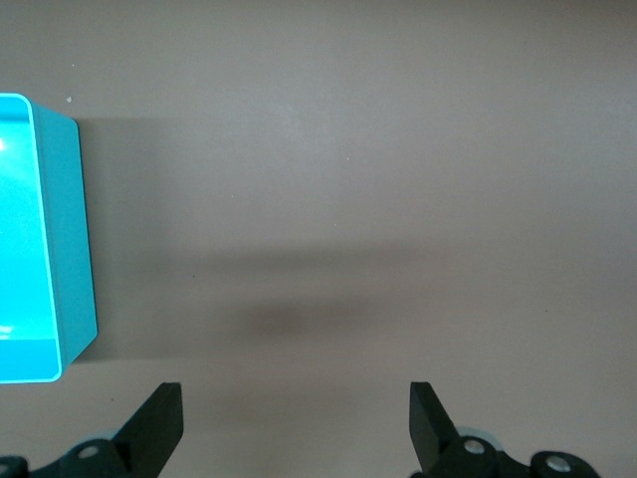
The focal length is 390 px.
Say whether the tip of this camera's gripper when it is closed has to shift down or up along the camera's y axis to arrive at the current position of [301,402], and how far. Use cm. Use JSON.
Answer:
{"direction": "down", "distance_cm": 18.1}

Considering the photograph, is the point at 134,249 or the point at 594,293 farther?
the point at 594,293

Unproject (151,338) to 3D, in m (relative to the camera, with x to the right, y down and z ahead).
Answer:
(-0.246, 0.137, 0.555)

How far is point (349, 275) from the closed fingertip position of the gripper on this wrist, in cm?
39.3

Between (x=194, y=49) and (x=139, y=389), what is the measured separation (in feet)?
1.59

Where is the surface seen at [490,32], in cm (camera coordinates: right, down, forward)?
(22.2, -27.8, 50.4)

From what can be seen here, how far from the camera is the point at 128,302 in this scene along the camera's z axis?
0.54 metres

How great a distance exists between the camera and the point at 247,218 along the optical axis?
0.53m

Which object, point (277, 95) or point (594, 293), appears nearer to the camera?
point (277, 95)

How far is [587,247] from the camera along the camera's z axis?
567 mm

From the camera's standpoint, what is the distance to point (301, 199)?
20.87 inches

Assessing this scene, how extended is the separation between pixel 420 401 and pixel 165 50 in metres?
0.52

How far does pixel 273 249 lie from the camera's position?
54.1cm

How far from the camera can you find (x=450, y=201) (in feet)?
1.78

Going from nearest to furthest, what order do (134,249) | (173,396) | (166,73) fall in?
(173,396) → (166,73) → (134,249)

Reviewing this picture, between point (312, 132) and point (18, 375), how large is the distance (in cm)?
47.1

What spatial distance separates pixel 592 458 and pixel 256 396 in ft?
1.86

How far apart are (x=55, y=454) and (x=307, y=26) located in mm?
717

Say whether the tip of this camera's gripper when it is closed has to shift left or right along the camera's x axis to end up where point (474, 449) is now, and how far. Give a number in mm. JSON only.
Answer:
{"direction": "right", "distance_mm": 51}

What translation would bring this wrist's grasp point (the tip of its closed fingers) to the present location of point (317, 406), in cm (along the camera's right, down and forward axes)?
(0.3, 18.8, 42.5)

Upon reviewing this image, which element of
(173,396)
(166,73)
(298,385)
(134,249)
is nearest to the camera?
(173,396)

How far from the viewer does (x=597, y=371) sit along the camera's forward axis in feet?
1.99

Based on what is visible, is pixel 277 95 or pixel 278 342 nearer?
pixel 277 95

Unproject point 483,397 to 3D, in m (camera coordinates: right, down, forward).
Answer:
(0.254, 0.243, 0.603)

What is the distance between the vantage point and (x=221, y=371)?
57.0 cm

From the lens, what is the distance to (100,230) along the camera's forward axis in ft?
1.72

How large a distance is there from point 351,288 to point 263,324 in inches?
5.45
